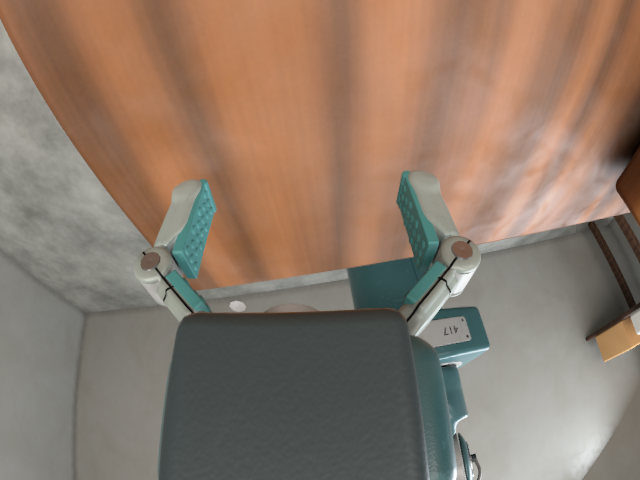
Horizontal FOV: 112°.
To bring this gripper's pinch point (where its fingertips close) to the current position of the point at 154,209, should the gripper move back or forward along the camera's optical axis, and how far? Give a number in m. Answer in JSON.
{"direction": "forward", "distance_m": 0.038}

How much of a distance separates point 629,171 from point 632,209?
0.089 ft

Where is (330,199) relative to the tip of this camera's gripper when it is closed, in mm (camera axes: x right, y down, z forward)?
(11, -2, 53)

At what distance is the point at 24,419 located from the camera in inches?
44.26

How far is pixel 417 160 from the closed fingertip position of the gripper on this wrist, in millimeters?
68

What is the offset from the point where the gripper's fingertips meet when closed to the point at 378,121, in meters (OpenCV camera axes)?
(0.031, -0.032, 0.014)

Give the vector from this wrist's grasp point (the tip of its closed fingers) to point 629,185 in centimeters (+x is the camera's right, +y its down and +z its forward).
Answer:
(22.5, -1.9, 3.6)

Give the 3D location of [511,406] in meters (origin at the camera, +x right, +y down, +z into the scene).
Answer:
(1.078, 0.937, 1.449)

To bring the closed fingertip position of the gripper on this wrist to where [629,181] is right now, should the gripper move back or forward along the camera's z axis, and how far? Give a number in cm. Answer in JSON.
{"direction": "forward", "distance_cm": 3.6}

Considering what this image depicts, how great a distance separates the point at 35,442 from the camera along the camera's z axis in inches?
44.61

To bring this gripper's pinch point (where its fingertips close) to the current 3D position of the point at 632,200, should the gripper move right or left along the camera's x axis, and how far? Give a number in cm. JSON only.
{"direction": "right", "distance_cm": 22.7}

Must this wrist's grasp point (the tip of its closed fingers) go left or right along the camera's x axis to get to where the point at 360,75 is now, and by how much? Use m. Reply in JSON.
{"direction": "right", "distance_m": 0.021}

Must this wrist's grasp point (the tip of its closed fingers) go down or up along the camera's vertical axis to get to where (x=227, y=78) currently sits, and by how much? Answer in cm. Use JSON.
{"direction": "up", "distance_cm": 4.0}

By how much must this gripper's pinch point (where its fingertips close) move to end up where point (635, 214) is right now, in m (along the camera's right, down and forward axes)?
(0.229, 0.001, 0.035)

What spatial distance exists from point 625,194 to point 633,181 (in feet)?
0.043

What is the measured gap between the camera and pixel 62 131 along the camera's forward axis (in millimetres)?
854

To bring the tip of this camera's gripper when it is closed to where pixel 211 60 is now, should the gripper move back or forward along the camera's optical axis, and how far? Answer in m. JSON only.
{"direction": "back", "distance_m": 0.019}

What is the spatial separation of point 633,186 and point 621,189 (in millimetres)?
13

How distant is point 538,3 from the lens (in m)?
0.085

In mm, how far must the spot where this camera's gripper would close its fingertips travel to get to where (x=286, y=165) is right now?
34
